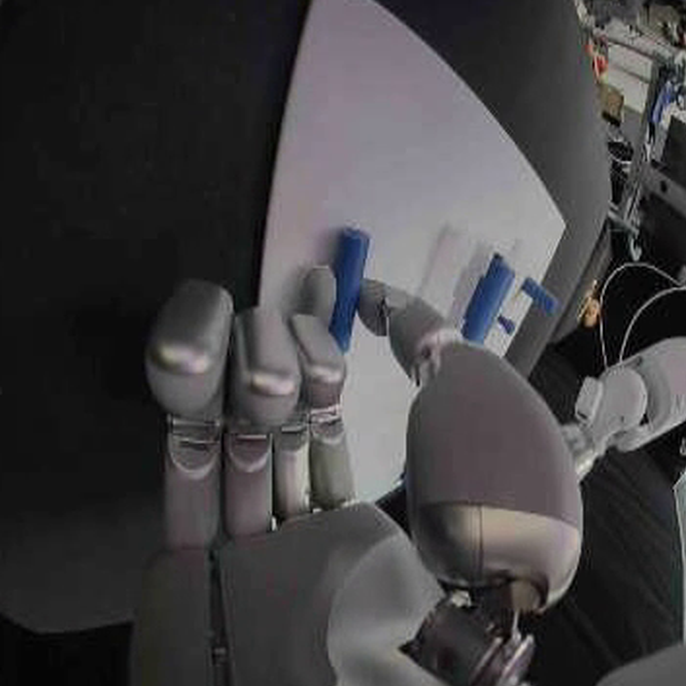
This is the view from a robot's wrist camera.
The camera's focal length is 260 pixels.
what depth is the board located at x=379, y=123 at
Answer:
99 millimeters.
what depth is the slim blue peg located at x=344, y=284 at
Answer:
122 millimeters.
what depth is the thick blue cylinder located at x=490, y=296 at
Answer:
171 millimeters.
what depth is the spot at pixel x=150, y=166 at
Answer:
70 millimeters.
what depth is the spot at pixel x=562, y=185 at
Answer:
220 millimeters.
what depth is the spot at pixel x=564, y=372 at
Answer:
1961 millimeters.
